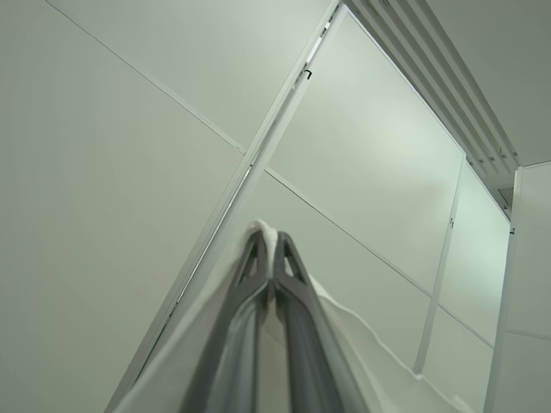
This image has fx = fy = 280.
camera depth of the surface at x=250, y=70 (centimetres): 80.8
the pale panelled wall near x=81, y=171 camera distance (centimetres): 59.6
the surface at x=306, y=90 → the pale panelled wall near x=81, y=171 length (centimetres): 65.8
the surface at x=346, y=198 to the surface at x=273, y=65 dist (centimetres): 47.1
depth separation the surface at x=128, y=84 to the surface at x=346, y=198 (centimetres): 29.2
